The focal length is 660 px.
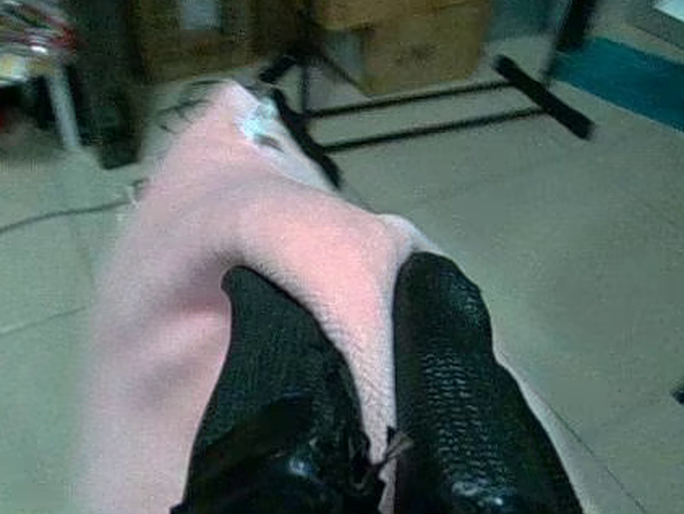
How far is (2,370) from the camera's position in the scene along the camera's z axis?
3.172 ft

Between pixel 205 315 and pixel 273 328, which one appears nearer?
pixel 273 328

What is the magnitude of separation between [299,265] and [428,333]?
17 millimetres

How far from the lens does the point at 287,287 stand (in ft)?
0.24

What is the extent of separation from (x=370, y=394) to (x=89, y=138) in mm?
1395

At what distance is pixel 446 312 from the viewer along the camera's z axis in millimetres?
73

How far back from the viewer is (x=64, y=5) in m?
1.10

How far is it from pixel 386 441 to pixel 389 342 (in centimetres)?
1.0

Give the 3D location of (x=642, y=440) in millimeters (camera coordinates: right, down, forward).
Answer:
(425, 258, 983)

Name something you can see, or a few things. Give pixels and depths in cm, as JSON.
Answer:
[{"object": "pillow", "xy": [218, 257], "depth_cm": 9.6}]

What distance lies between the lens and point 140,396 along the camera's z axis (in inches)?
4.67

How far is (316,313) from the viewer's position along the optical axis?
7.1cm

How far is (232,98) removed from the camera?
13.9 centimetres

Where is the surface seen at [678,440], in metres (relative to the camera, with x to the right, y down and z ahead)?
(0.476, 0.258, 0.987)

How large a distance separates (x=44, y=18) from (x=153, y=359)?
115.9cm

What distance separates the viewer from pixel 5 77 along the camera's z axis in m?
1.07

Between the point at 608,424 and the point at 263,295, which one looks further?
the point at 608,424

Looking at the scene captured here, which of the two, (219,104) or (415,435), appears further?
(219,104)
